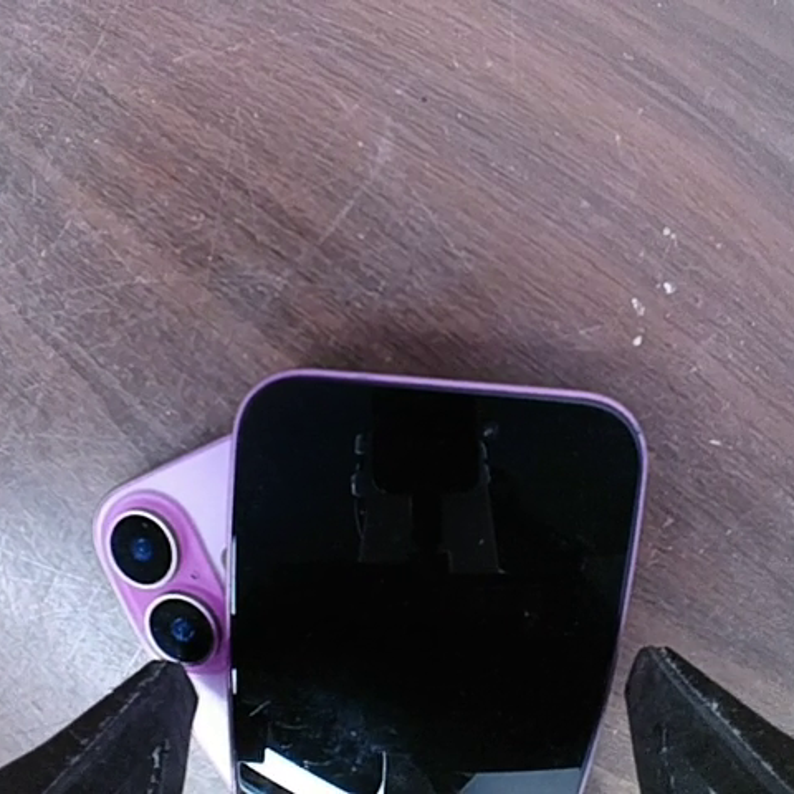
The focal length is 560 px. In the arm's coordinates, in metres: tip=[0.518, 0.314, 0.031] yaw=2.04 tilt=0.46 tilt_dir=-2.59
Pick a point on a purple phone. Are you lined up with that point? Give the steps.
Purple phone: at (430, 536)
Going straight down, the gripper lands at: (409, 694)
Error right in the picture ~ 0.004 m
Error up in the picture ~ 0.030 m
Picture right, in the arm's axes = (cos(yaw), sin(yaw)) = (cos(2.04), sin(2.04)) = (-0.452, 0.892)
Picture up, in the arm's axes = (-sin(yaw), cos(yaw)) = (-0.892, -0.452)
Move = error right * picture right + error up * picture up = 0.004 * (-0.452, 0.892) + 0.030 * (-0.892, -0.452) = (-0.029, -0.010) m
New position = tip + move = (0.518, 0.314) + (-0.029, -0.010) = (0.489, 0.304) m
Distance to move = sqrt((-0.029)**2 + (-0.010)**2) = 0.031 m
Lined up (within 0.02 m)? 0.031 >= 0.02, so no
